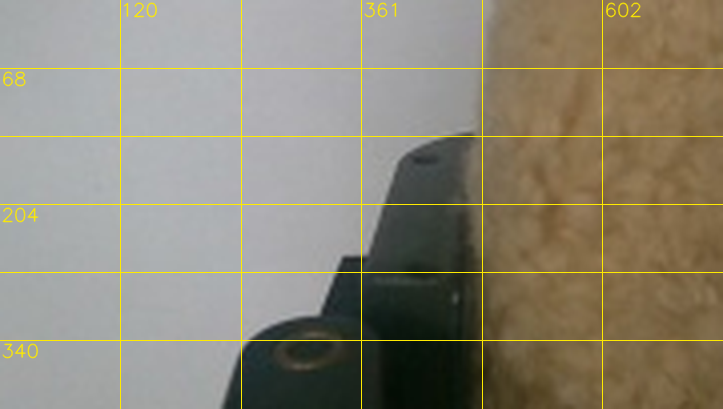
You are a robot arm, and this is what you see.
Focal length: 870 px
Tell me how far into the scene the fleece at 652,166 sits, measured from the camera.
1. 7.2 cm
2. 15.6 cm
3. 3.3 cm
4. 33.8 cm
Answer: 1
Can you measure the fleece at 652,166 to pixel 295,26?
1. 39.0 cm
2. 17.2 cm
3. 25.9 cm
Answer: 2
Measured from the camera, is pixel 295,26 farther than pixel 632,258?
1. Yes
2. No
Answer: 1
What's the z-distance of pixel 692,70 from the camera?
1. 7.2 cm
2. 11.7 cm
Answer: 1
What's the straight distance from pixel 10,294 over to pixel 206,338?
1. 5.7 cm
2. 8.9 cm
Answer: 1
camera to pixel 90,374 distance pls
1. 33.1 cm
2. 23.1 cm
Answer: 2
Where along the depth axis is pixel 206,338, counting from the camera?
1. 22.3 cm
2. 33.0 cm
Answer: 1
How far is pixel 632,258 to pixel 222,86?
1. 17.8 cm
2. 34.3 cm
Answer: 1
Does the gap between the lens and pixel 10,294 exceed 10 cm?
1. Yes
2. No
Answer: 1
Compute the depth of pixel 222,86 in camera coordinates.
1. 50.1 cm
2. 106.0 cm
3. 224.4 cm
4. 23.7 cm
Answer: 4
